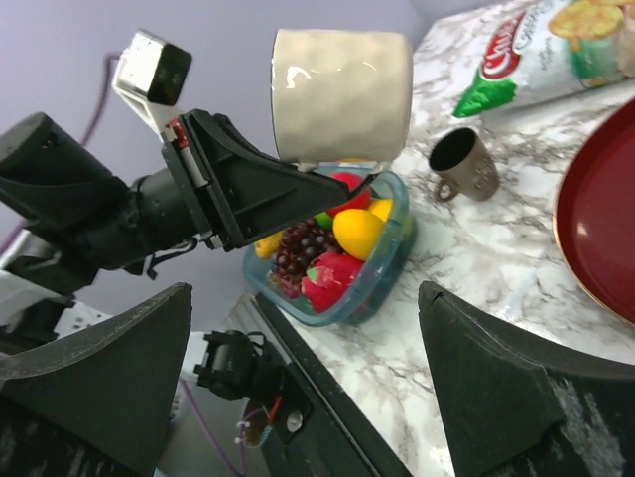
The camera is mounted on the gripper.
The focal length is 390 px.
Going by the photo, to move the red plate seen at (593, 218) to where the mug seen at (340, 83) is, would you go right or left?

left

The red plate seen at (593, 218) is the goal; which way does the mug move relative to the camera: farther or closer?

farther

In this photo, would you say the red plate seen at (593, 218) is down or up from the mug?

down

